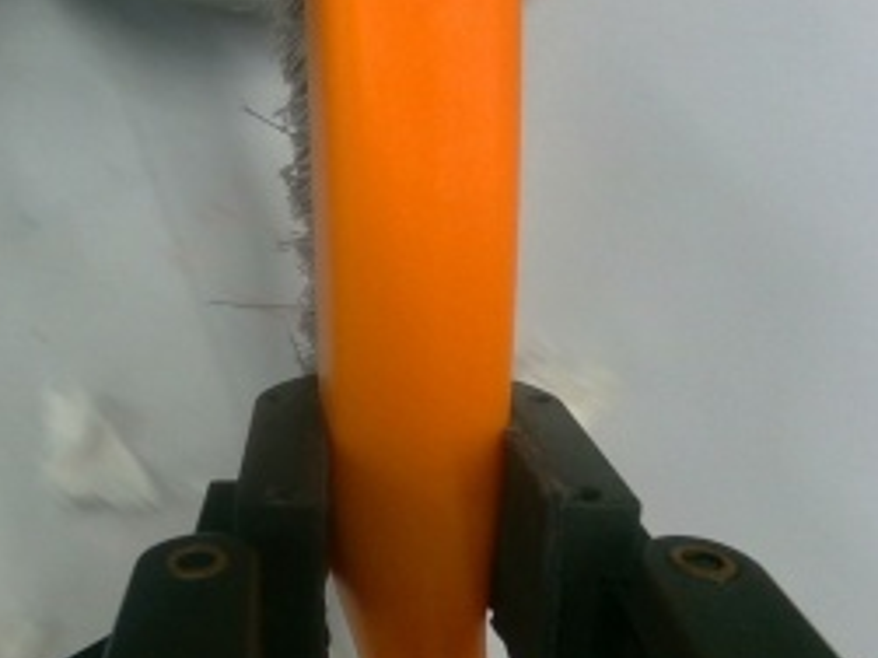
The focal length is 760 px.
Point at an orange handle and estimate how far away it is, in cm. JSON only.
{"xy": [414, 40], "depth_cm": 7.8}
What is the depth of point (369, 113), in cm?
8.0
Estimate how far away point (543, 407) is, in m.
0.098
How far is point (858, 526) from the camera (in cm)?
20.1
